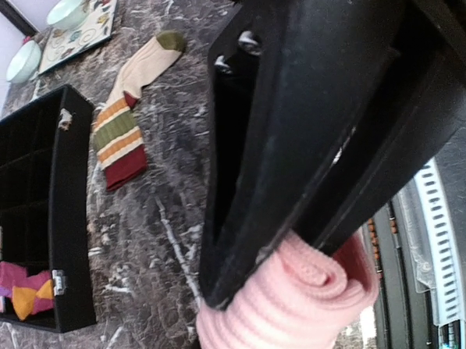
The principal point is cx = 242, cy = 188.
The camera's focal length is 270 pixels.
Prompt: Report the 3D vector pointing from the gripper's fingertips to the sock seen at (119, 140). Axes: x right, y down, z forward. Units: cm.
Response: (-18.5, -12.3, 26.7)

